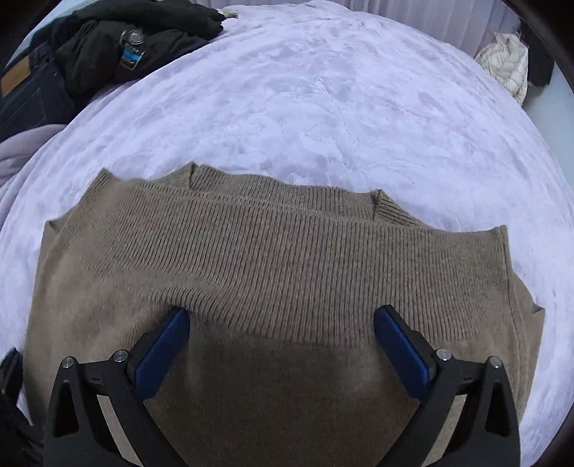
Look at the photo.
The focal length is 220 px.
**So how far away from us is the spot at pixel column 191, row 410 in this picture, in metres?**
0.086 metres.

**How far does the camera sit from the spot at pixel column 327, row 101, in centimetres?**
17.3 centimetres.

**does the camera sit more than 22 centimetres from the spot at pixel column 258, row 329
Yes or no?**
No.

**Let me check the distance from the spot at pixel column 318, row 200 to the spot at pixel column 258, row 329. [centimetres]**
8.0 centimetres.

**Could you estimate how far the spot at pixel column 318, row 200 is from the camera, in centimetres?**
12.8 centimetres.

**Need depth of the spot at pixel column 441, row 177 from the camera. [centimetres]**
14.4 centimetres.

